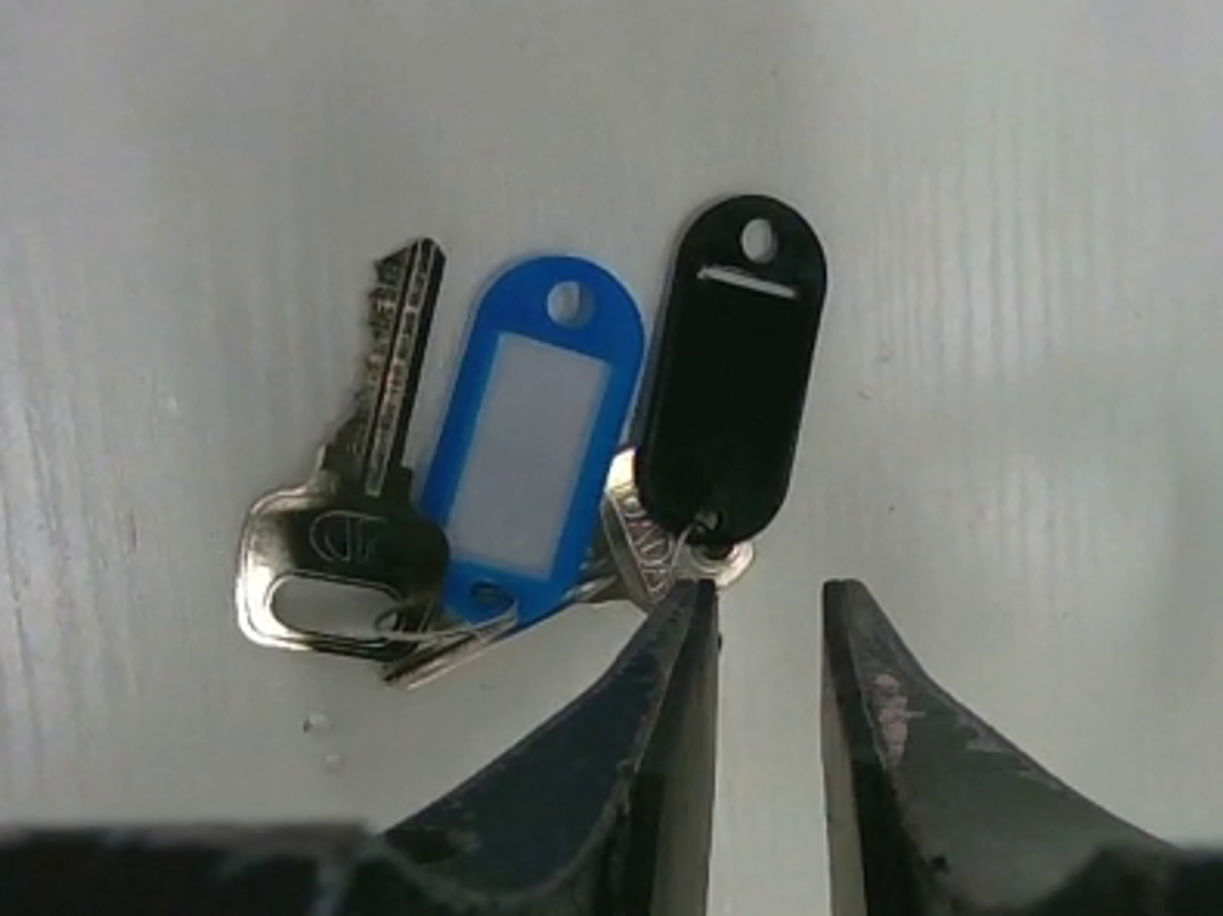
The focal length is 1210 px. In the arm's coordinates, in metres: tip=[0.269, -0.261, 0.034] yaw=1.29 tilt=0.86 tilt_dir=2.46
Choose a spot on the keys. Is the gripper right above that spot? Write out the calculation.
Keys: pixel (534, 471)
Where the gripper would land: (701, 576)
Error right in the image ≈ -0.023 m
Error up in the image ≈ 0.015 m
Image right, in the arm's axes = (cos(yaw), sin(yaw)) = (cos(1.29), sin(1.29)) = (0.277, 0.961)
Image up, in the arm's axes = (-sin(yaw), cos(yaw)) = (-0.961, 0.277)
Move = error right · image right + error up · image up = -0.023 · (0.277, 0.961) + 0.015 · (-0.961, 0.277) = (-0.021, -0.018) m
New position = tip + move = (0.269, -0.261) + (-0.021, -0.018) = (0.248, -0.279) m
Length of the move = √((-0.021)² + (-0.018)²) = 0.028 m
Lined up (within 0.02 m)? 0.028 ≥ 0.02, so no
